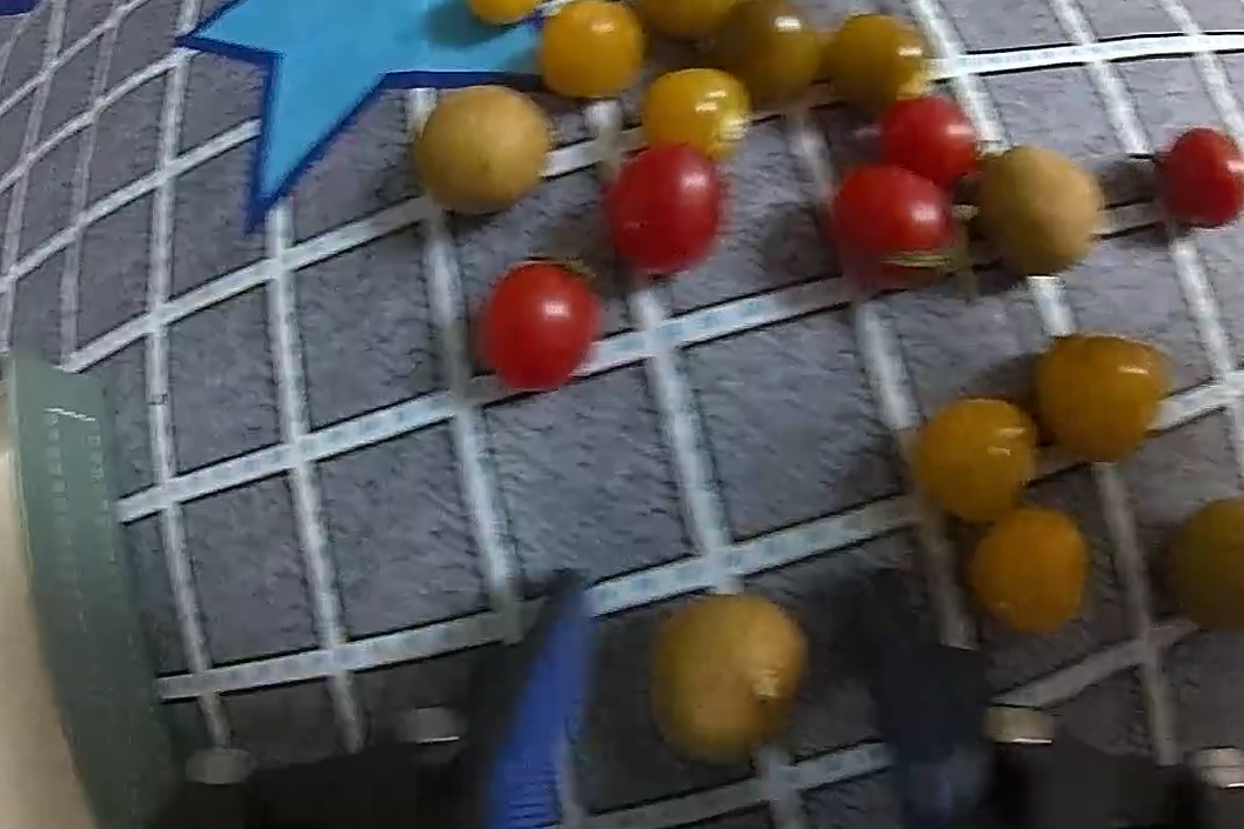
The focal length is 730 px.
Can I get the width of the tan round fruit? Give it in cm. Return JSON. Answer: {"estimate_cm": 2}
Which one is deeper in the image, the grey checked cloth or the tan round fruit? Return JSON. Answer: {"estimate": "grey checked cloth"}
